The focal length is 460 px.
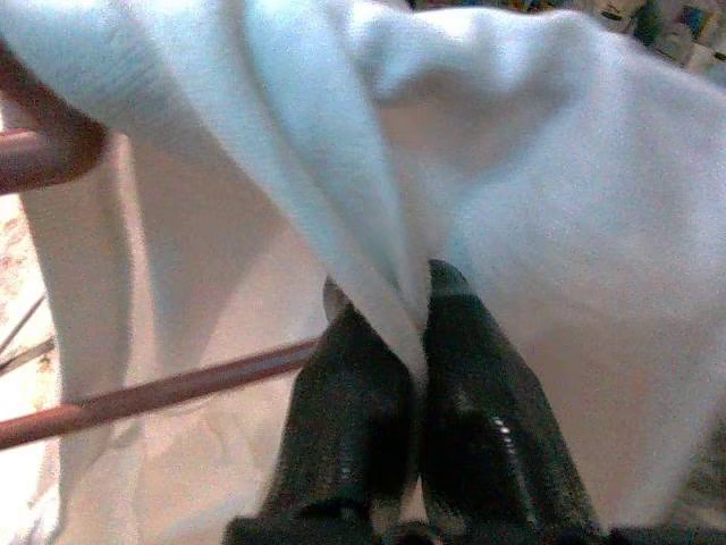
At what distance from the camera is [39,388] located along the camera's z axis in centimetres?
82.6

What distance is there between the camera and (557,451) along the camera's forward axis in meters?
0.057

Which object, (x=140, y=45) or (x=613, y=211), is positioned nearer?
(x=140, y=45)

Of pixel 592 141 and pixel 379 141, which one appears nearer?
pixel 379 141

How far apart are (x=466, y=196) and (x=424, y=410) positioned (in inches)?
1.74

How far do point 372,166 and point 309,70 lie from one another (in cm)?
1.5

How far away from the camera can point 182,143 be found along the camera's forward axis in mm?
67

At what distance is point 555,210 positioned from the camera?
3.46 inches

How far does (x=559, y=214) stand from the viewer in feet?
0.289

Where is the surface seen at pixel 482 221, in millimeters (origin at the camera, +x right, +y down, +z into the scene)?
(23, -9, 89)

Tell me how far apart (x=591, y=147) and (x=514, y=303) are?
0.033 metres

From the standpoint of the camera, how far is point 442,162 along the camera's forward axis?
85mm

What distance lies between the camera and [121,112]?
0.209 ft

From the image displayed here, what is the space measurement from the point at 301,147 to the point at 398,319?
2.7 centimetres

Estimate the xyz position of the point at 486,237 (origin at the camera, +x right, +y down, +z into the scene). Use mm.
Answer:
(24, -6, 89)

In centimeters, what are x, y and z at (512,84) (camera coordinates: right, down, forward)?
(2.6, -3.2, 8.0)

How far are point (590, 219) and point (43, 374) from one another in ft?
3.335

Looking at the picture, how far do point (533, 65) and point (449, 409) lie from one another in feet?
0.202

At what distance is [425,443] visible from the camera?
0.062 metres

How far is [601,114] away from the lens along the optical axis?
87 mm

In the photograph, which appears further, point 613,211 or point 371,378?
point 613,211
